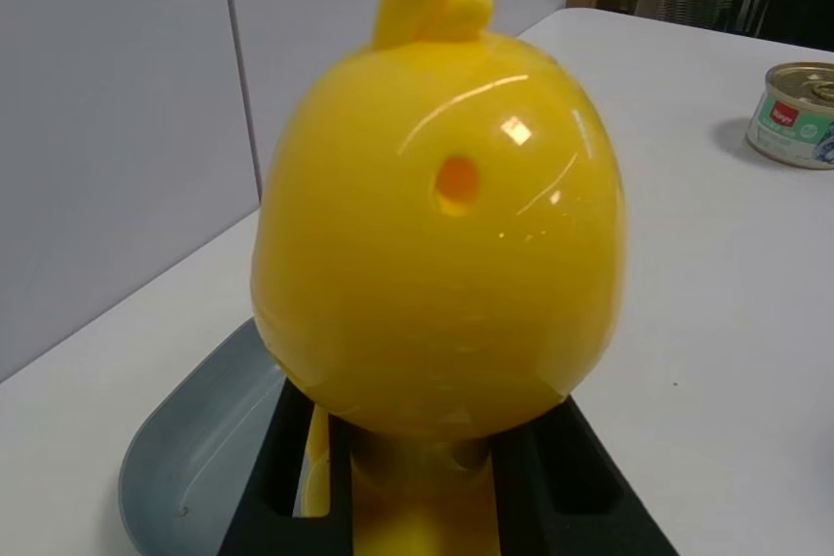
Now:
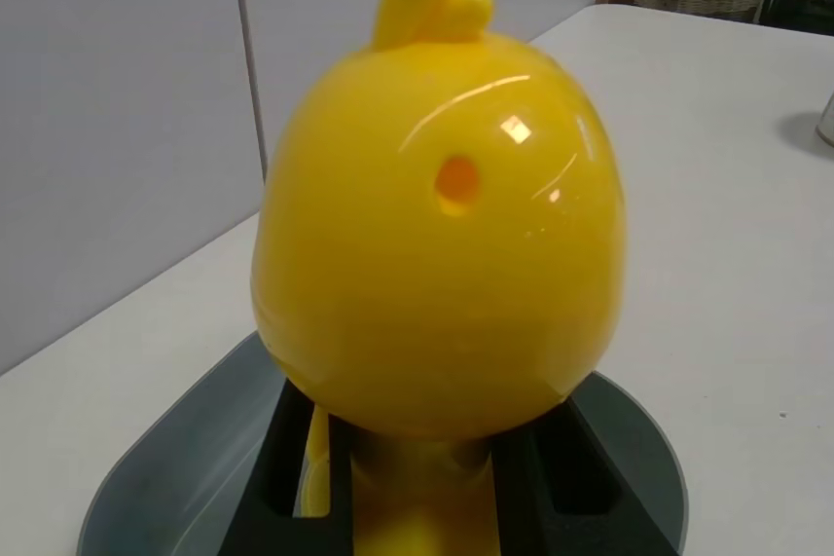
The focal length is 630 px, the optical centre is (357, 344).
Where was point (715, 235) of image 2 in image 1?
[645, 232]
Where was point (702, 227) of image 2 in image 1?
[634, 225]
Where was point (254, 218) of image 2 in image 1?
[249, 220]
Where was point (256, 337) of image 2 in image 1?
[251, 323]
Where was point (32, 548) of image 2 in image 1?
[77, 490]
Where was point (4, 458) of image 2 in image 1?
[49, 421]
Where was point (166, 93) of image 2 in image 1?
[174, 116]
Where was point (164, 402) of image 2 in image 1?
[177, 376]
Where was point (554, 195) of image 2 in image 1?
moved
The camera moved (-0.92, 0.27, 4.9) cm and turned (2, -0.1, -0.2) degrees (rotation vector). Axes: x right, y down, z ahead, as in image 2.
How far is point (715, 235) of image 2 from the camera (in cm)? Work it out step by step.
Same point in image 1: (645, 232)
Lens distortion: small
Corrected for the turn = (645, 232) rotated by (-2, 0.1, 0.2) degrees = (645, 255)
Parallax in x = 645 − 715 = -70 px
Pixels from centre = 645 − 357 = 288 px
Depth = (focal length × move right − pixels from centre × move ahead) / parallax = (630 × (-0.92) − 288 × 4.9) / (-70) = (-579.6 − 1411.2) / (-70) = -1990.8 / (-70) = 28.4 cm
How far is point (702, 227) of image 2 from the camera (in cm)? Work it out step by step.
Same point in image 1: (634, 225)
Lens distortion: small
Corrected for the turn = (634, 225) rotated by (-2, 0.1, 0.2) degrees = (634, 249)
Parallax in x = 634 − 702 = -68 px
Pixels from centre = 634 − 357 = 277 px
Depth = (focal length × move right − pixels from centre × move ahead) / parallax = (630 × (-0.92) − 277 × 4.9) / (-68) = (-579.6 − 1357.3) / (-68) = -1936.9 / (-68) = 28.5 cm
